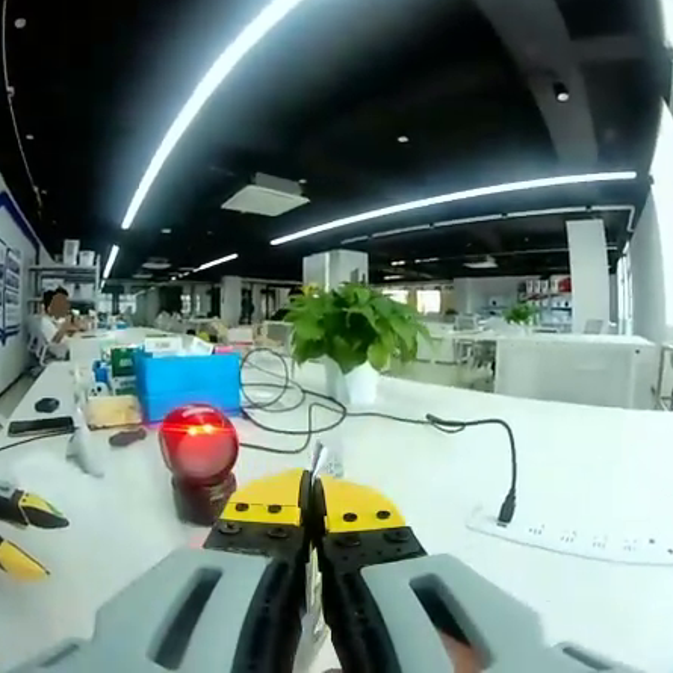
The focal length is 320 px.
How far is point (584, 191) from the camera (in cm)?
304.1
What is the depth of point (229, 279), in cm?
548.9
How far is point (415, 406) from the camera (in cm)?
75.8
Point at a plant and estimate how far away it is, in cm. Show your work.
Position in the image: (350, 324)
Opposite edges: (349, 283), (364, 361)
Span in pixels = √((364 - 349)² + (361 - 283)²) = 79 px
Physical span ≈ 19.3 cm
Distance from the camera = focal length × physical span / span in pixels = 320 × 19.3 / 79 = 78.2 cm
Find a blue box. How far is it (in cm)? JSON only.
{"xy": [173, 381], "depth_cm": 59.1}
